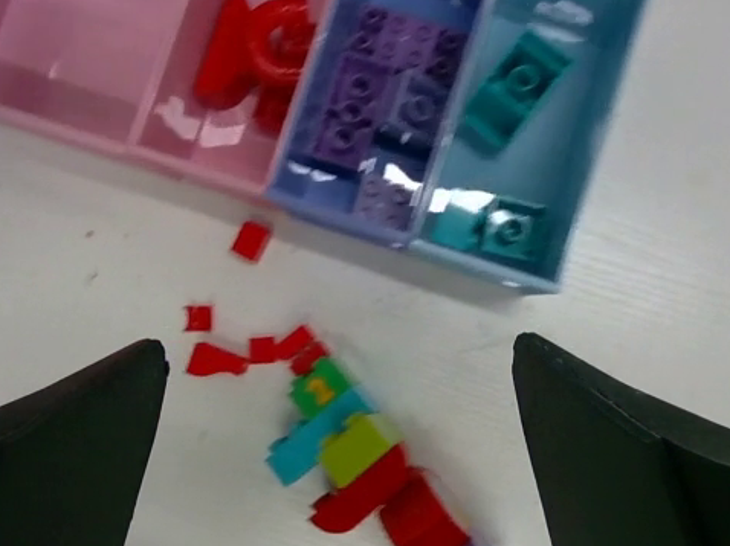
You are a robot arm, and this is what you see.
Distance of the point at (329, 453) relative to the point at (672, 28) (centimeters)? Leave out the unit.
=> 31.7
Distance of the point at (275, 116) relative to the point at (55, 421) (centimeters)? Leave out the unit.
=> 28.0
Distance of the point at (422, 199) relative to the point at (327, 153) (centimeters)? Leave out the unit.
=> 8.1
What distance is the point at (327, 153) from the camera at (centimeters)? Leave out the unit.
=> 34.8
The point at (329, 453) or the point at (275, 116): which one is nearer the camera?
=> point at (329, 453)
